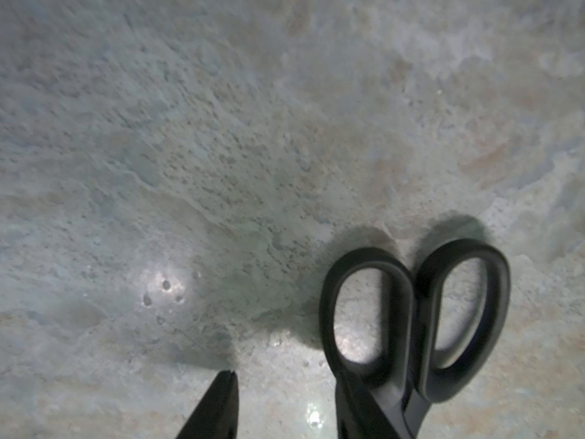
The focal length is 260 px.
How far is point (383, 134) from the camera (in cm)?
8.7
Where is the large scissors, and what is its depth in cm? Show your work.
Location: (388, 390)
Endpoints: (327, 361), (493, 346)
Apparent size = sqrt((493 - 327)^2 + (361 - 346)^2) = 167 px
True size: about 7.0 cm
Depth = focal length * true size / apparent size = 260 * 7.0 / 167 = 10.9 cm
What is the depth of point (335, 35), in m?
0.077
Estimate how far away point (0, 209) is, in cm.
8.1
